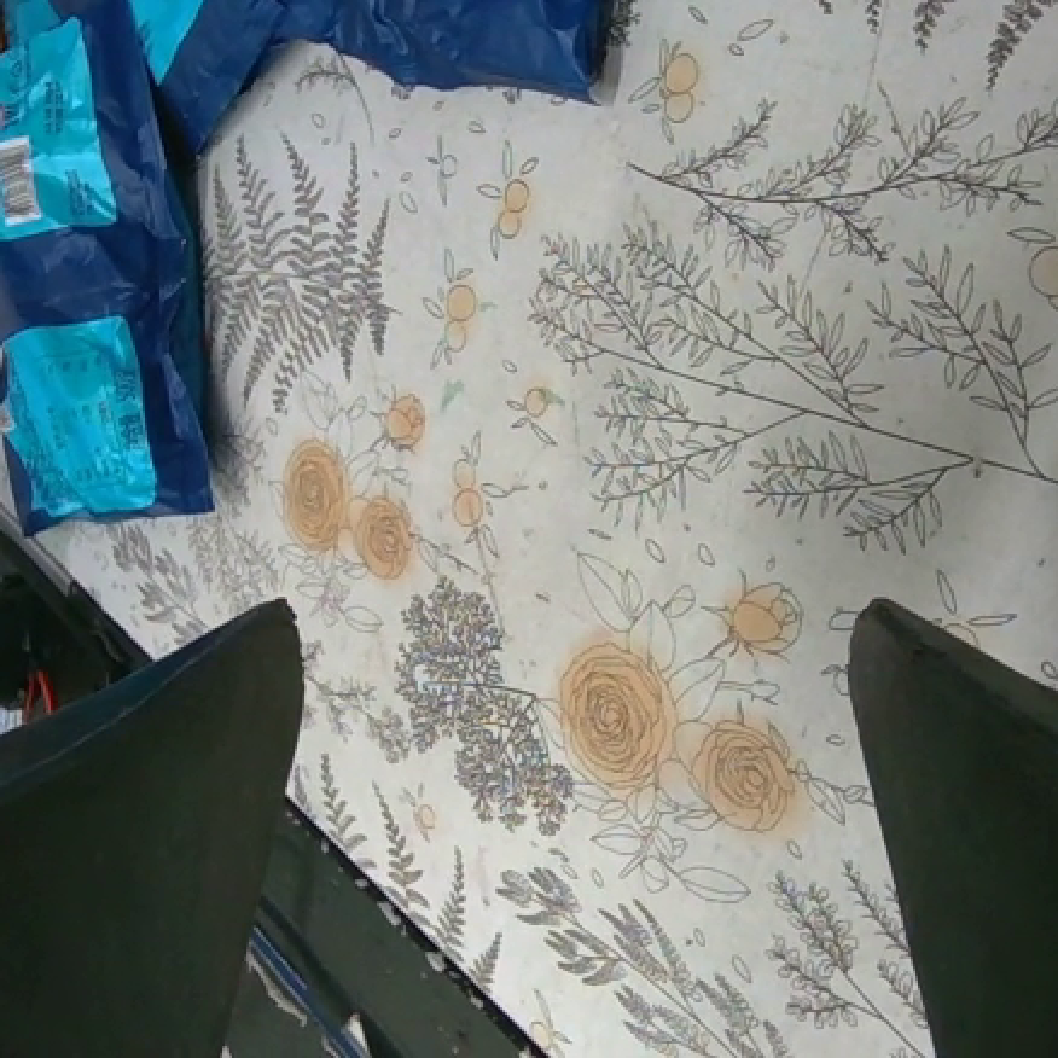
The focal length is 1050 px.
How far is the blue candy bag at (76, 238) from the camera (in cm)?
39.9
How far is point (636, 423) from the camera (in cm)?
26.9
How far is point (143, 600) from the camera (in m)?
0.458
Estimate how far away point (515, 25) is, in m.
0.263
